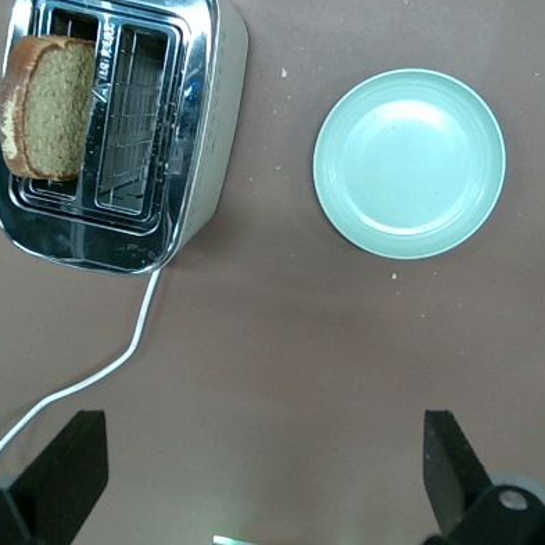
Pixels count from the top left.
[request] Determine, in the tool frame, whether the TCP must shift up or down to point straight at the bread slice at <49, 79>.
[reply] up
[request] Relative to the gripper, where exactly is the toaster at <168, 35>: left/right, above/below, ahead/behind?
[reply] 86 millimeters to the left, 173 millimeters up and 237 millimeters forward
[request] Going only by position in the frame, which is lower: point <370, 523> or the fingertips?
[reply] point <370, 523>
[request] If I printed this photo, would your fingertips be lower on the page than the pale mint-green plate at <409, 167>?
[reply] yes
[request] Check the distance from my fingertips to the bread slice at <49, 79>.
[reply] 309 millimeters
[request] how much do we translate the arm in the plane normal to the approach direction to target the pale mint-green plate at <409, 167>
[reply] 125 millimeters to the right and 80 millimeters up
